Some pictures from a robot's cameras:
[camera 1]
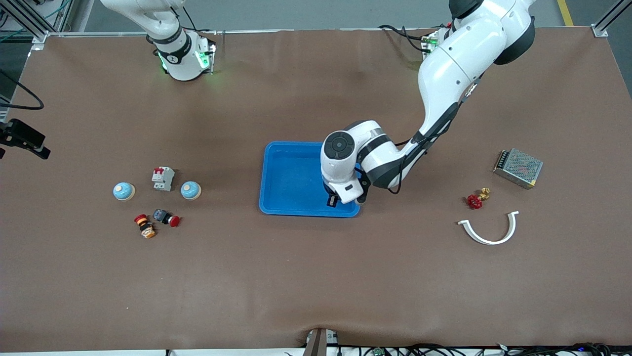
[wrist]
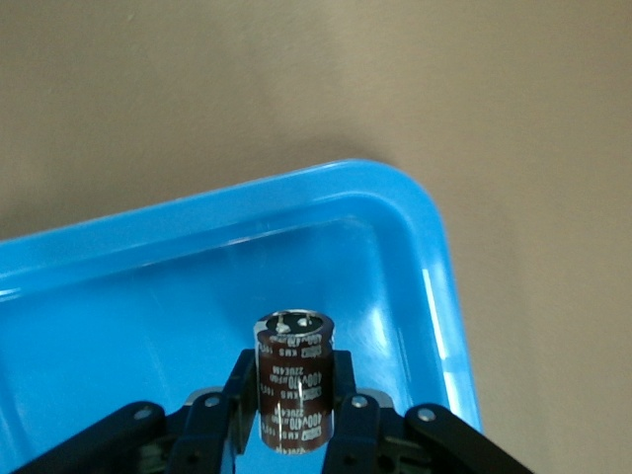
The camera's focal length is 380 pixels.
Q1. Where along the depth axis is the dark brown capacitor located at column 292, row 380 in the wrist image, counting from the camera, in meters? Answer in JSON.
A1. {"estimate_m": 0.134}

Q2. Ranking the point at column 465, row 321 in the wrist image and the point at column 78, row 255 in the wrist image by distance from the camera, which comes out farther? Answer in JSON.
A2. {"estimate": "point at column 465, row 321 in the wrist image"}

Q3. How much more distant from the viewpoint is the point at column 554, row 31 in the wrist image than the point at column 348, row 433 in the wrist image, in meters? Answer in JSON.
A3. {"estimate_m": 0.073}

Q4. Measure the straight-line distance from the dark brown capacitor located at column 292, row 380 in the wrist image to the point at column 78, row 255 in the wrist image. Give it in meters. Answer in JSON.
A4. {"estimate_m": 0.097}

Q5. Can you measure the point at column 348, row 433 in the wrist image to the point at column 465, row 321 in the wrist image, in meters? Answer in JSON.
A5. {"estimate_m": 0.112}

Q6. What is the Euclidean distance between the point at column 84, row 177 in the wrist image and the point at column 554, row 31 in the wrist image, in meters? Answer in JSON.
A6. {"estimate_m": 0.225}

